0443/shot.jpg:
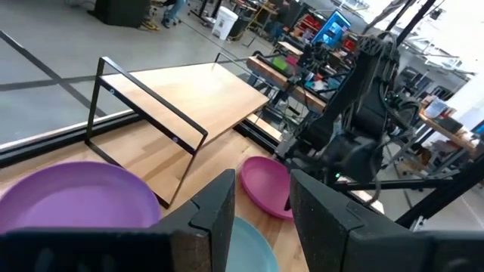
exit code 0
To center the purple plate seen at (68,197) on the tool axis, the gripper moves 26.8 cm to the left and 14.8 cm down.
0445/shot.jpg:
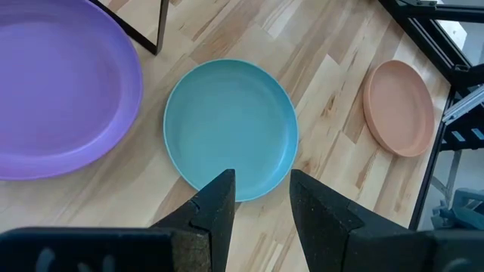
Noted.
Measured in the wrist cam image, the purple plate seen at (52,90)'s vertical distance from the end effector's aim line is 1.6 cm up.
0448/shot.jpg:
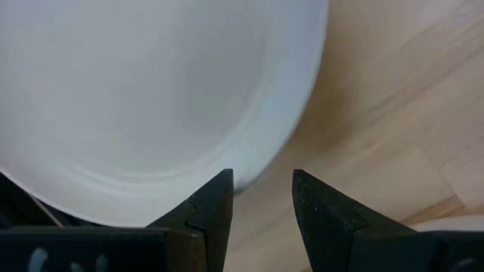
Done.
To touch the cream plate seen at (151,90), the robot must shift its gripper 6.1 cm to the left, 3.4 cm up and 3.9 cm forward.
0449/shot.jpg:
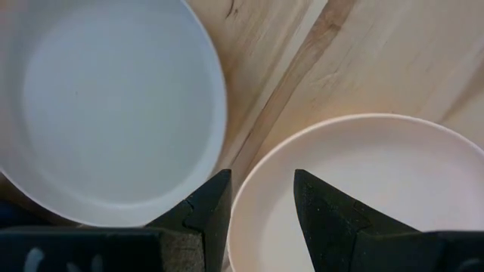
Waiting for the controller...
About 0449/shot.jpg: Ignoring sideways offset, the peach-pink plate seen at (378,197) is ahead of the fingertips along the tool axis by 5.5 cm.
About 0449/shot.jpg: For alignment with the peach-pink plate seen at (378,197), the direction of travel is right.
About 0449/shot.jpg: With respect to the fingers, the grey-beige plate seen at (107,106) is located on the left.
